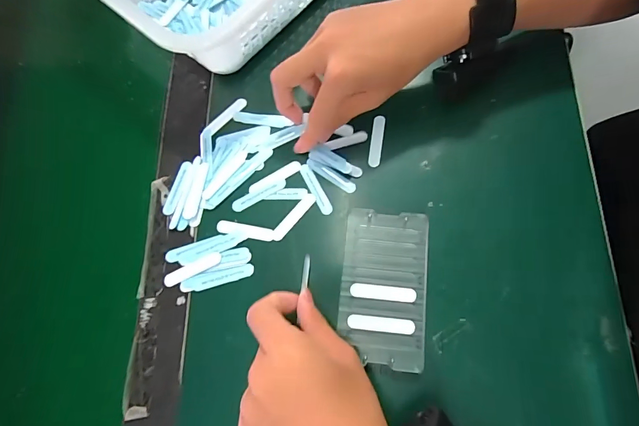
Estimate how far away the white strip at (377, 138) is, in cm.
33.8
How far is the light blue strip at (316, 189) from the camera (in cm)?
32.6
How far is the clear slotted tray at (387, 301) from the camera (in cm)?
29.7
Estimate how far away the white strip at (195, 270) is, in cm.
30.8
